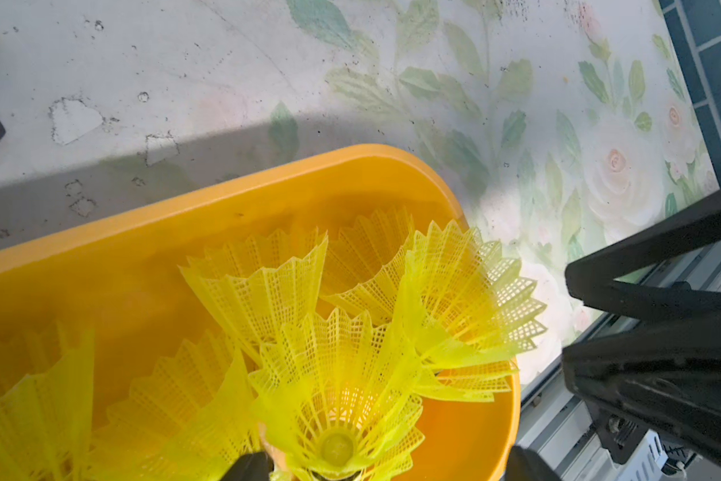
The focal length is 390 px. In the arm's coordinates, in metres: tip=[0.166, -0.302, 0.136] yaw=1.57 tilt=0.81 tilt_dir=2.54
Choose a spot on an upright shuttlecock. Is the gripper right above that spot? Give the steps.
Upright shuttlecock: at (336, 443)
Spot straight below the gripper: (302, 401)
Gap right in the picture ≈ 0.014 m
Gap up in the picture ≈ -0.016 m
Picture right, in the arm's axes = (cos(yaw), sin(yaw)) = (cos(1.57), sin(1.57)) = (0.001, 1.000)
Picture up, in the arm's axes = (-sin(yaw), cos(yaw)) = (-1.000, 0.001)
Move = gap right × picture right + gap up × picture up = 0.014 × (0.001, 1.000) + (-0.016) × (-1.000, 0.001) = (0.016, 0.014) m
Target = tip + move = (0.166, -0.302) + (0.016, 0.014) = (0.182, -0.288) m
Distance to move = √(0.016² + 0.014²) = 0.021 m
Lined up (within 0.02 m)? 0.021 ≥ 0.02, so no
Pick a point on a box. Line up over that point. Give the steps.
Box: at (266, 184)
Spot straight below the gripper: (302, 401)
Gap right in the picture ≈ -0.019 m
Gap up in the picture ≈ 0.077 m
Picture right, in the arm's axes = (cos(yaw), sin(yaw)) = (cos(1.57), sin(1.57)) = (0.001, 1.000)
Picture up, in the arm's axes = (-sin(yaw), cos(yaw)) = (-1.000, 0.001)
Move = gap right × picture right + gap up × picture up = -0.019 × (0.001, 1.000) + 0.077 × (-1.000, 0.001) = (-0.077, -0.019) m
Target = tip + move = (0.166, -0.302) + (-0.077, -0.019) = (0.089, -0.321) m
Distance to move = √((-0.077)² + (-0.019)²) = 0.079 m
Lined up before moving (within 0.02 m)? 0.079 ≥ 0.02, so no
